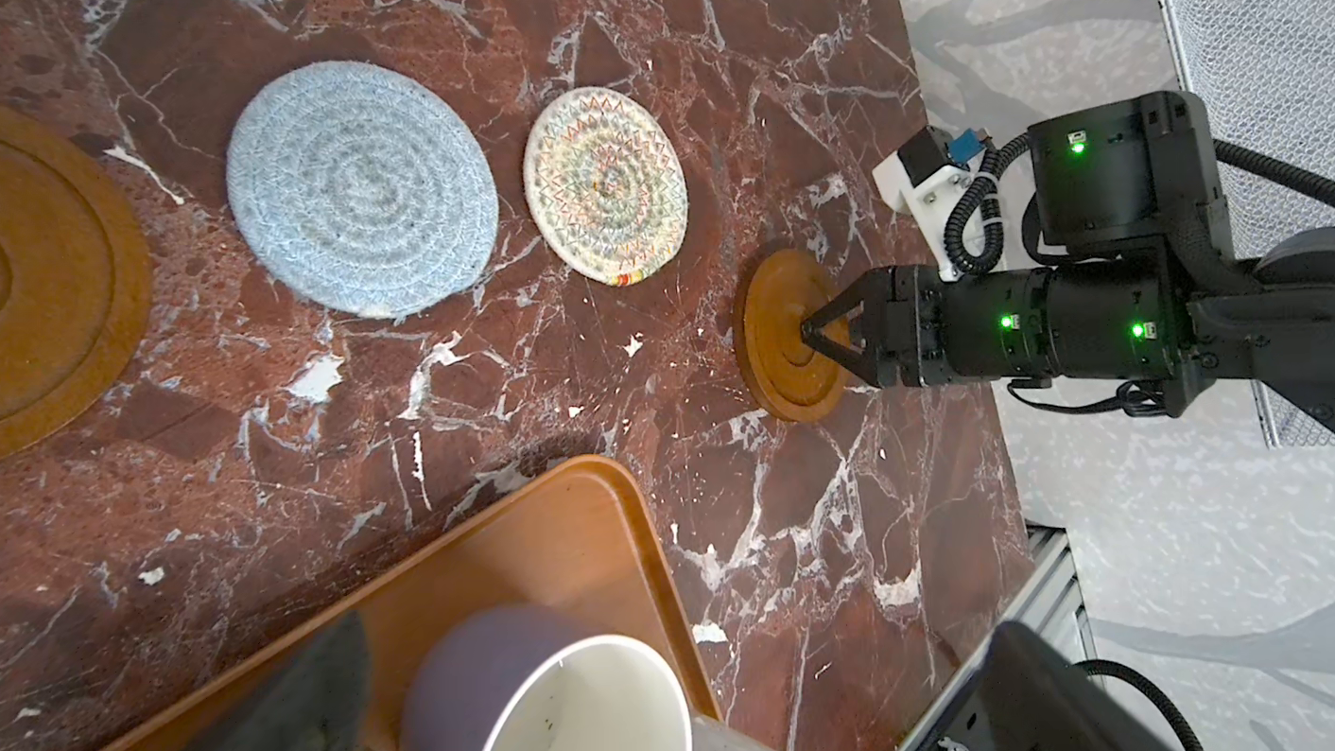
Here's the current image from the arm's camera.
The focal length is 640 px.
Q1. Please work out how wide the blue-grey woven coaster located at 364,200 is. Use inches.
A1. It's about 4.1in across.

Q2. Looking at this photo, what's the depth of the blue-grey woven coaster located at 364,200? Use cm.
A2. The camera is 27.2cm from the blue-grey woven coaster located at 364,200.

